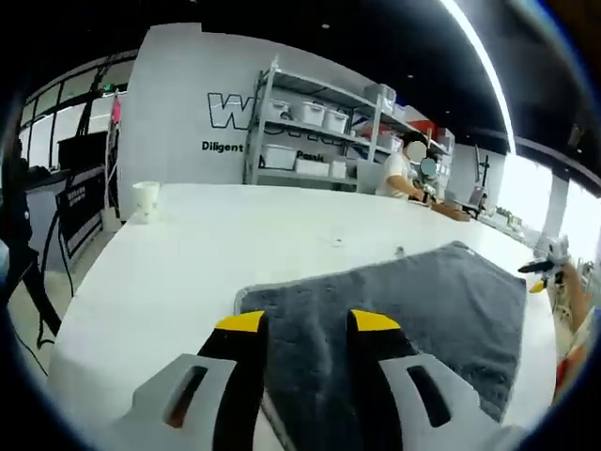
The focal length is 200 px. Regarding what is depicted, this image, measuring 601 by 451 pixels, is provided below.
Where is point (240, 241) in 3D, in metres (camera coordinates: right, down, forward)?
(-0.117, 0.030, 0.355)

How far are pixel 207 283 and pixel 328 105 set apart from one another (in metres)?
3.044

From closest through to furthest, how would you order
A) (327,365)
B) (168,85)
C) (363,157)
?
(327,365) < (168,85) < (363,157)

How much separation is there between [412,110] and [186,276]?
495.5cm

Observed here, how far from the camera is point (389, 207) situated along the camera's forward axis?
3.077 feet

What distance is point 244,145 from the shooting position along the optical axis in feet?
7.558

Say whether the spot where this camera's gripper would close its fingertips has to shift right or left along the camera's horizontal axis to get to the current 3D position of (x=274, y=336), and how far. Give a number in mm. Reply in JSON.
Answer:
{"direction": "left", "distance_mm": 26}

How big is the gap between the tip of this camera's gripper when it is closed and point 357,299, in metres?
0.142

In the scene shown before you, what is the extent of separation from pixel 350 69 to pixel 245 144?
2.186m

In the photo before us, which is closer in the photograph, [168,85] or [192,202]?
[192,202]

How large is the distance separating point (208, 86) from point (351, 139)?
1.922 m

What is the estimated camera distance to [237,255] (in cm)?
30.8

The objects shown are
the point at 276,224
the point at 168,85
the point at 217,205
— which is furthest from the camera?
the point at 168,85

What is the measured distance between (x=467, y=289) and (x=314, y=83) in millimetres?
2325

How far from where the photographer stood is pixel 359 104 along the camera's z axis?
7.757 feet

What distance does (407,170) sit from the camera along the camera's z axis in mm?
1531

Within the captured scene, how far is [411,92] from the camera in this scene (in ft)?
9.251

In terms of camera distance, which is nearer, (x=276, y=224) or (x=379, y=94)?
(x=276, y=224)

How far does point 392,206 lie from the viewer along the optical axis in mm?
998

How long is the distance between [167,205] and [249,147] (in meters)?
2.096

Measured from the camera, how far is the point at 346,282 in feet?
0.897

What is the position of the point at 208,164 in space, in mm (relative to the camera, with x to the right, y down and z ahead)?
(-1179, -738, 2185)

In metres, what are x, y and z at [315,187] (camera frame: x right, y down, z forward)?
(0.160, -0.551, 2.922)

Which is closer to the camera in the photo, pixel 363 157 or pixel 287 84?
pixel 287 84

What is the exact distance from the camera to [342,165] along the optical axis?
8.664 ft

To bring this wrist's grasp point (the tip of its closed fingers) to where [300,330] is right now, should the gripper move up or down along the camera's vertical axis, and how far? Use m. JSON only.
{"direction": "down", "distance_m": 0.056}

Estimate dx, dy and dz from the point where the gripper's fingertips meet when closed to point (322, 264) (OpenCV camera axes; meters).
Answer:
(0.033, 0.016, 0.202)
